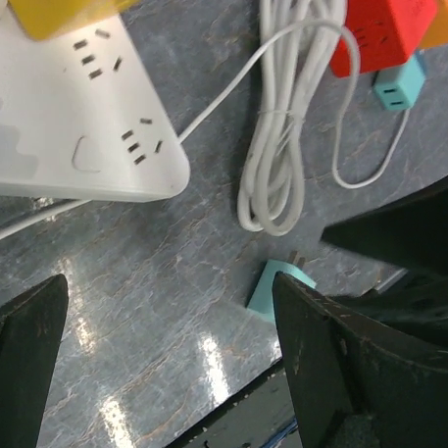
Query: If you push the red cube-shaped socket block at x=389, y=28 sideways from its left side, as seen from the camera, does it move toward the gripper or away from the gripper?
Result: Away from the gripper.
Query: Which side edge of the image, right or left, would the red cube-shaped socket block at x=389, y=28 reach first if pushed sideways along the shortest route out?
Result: Right.
